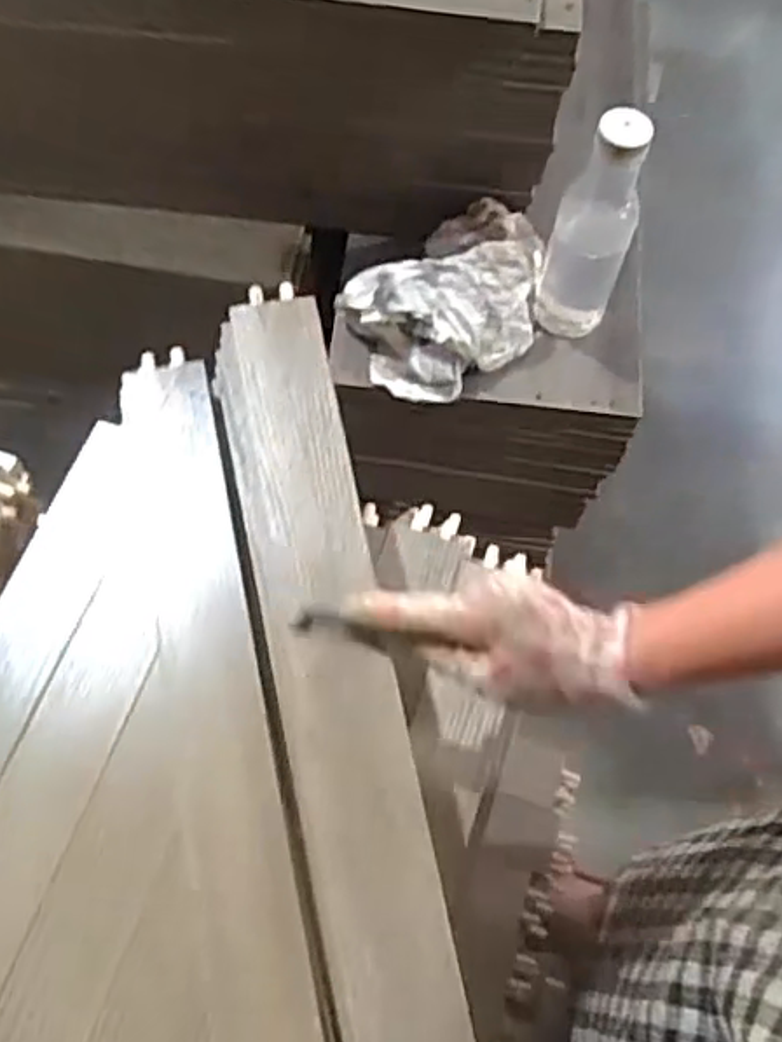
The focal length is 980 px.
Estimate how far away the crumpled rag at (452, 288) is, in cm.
83.7
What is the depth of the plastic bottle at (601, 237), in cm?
80.7
